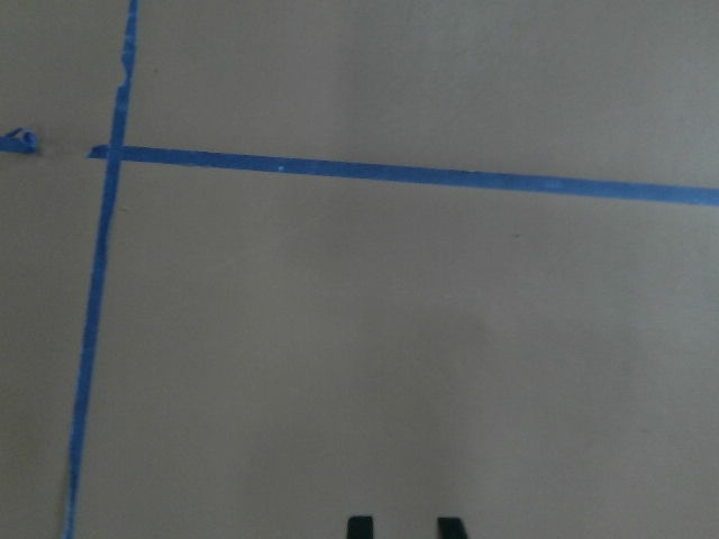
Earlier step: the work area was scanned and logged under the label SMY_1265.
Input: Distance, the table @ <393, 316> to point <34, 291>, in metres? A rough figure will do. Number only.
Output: 0.24
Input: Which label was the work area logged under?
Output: The work area was logged under the label SMY_1265.
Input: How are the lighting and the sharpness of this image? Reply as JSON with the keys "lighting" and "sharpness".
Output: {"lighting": "dim", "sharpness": "slightly soft"}
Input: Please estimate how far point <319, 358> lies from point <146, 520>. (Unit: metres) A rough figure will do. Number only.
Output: 0.15
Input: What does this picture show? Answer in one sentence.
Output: It shows a plain greyish-brown surface marked with strips of blue tape, with two small dark tips poking in at the bottom edge.
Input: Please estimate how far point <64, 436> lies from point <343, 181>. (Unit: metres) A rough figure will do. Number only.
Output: 0.24
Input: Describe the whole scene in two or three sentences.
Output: The view is of a flat, dull greyish-brown surface with no loose objects standing on it. A long strip of blue tape runs across the upper part, and another runs down the left side and crosses it, with a short curled piece at the far left. Two dark tips, probably the gripper's fingers, show at the bottom edge.
